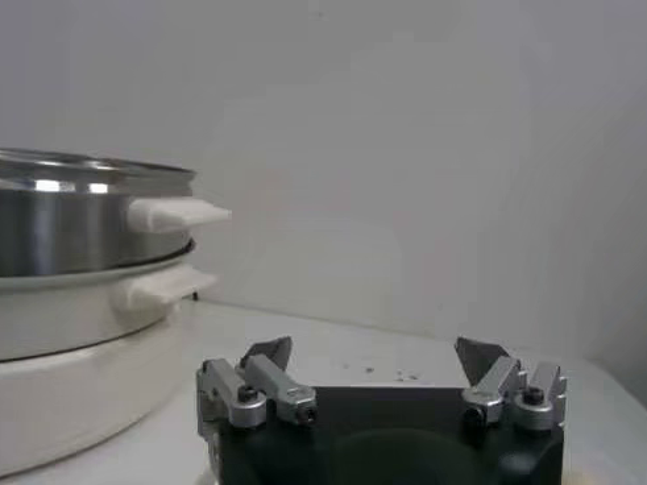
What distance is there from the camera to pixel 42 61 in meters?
0.75

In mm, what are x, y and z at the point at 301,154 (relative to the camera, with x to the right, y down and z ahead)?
(-33, -134, 668)

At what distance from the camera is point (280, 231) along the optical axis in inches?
27.30

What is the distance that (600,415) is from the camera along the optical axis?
18.47 inches

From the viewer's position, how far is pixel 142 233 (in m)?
0.34

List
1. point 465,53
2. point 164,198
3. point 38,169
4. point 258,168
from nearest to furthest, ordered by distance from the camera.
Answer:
point 38,169, point 164,198, point 465,53, point 258,168

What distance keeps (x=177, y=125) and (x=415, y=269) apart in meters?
0.44

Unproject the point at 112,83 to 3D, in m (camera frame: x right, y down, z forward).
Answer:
(-0.341, -0.258, 0.725)

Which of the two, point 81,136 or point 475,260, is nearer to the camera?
point 475,260

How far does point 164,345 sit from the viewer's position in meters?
0.40

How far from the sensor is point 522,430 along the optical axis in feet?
0.45

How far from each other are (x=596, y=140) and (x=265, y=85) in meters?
0.49

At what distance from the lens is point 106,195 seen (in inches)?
12.32

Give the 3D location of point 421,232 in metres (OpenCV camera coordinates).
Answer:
(0.148, -0.015, 0.644)

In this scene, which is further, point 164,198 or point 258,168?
point 258,168

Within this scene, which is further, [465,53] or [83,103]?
[83,103]

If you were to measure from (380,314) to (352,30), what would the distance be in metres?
0.43

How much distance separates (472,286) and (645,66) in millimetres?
377

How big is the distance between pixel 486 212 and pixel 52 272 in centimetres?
53.2

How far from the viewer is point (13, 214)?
279 millimetres

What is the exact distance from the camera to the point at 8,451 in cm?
31.3

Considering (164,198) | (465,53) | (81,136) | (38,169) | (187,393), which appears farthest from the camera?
(81,136)

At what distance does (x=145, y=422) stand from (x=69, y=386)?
0.10 meters
